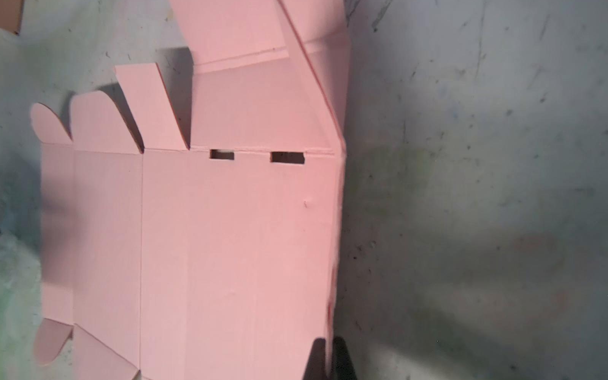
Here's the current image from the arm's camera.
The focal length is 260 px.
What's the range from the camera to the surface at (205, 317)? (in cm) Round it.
15 centimeters
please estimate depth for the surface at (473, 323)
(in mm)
92 millimeters
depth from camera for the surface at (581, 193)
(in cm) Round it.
8 centimeters
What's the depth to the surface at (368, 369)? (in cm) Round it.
11 centimeters
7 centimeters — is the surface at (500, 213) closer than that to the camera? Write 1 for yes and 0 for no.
0
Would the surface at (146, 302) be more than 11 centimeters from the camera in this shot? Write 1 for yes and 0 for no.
1
